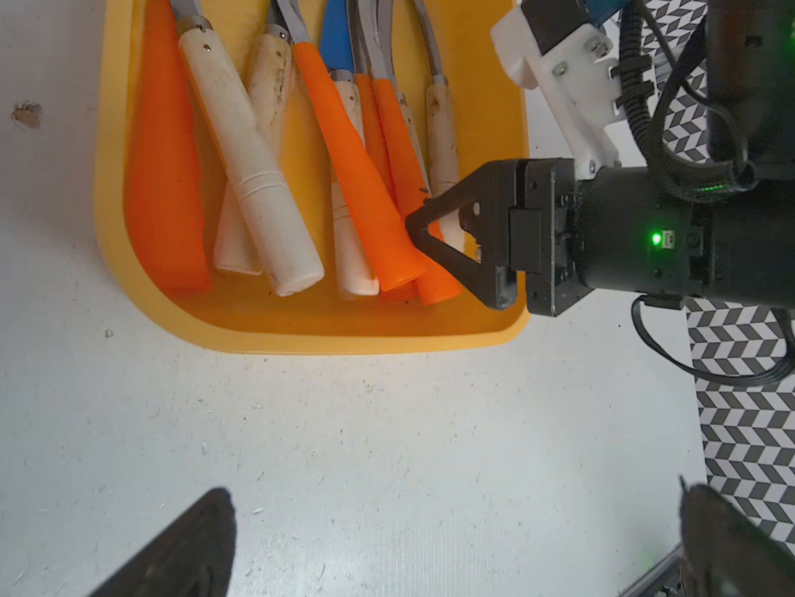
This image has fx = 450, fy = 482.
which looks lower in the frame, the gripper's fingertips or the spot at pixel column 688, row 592 the spot at pixel column 688, row 592
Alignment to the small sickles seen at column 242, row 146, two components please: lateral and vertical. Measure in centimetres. 8.6 centimeters left, 2.5 centimeters up
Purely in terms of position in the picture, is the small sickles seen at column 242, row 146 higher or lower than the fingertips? higher
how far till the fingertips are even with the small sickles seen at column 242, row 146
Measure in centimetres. 14.7 centimeters
